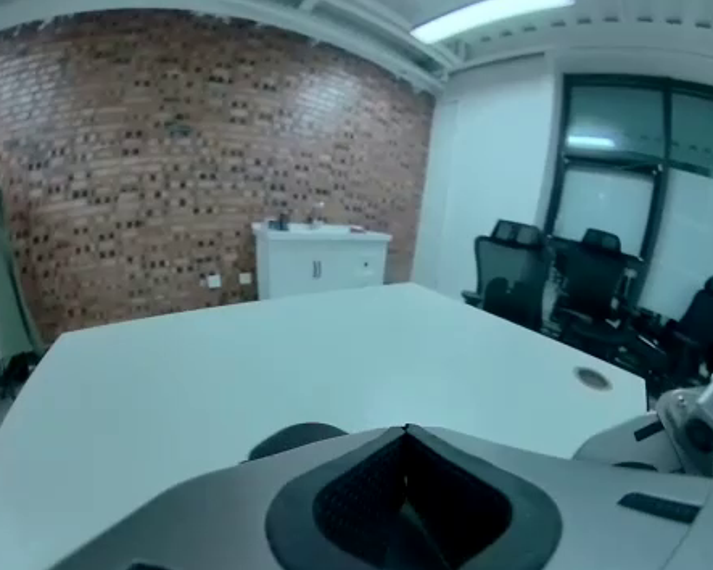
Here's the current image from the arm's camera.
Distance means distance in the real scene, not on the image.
Straight-line distance, the point at x=531, y=377 to the point at x=562, y=417: 7.9 cm.
The z-distance from the camera to the point at x=575, y=398 is 21.5 cm.
The distance of the point at x=557, y=367 from the point at x=292, y=128 is about 217.7 cm.
Comparing the point at x=292, y=128 and the point at x=562, y=417, the more distant object is the point at x=292, y=128.
From the viewpoint of this photo, the point at x=506, y=264 is 129.0 cm away.
The vector from the point at x=575, y=398 to the point at x=562, y=279 has a length of 202.6 cm.
Weighing the point at x=562, y=279 against the point at x=557, y=367 for camera distance, the nearer is the point at x=557, y=367.
Judging by eye, the point at x=531, y=377 is 26.6 cm from the camera.
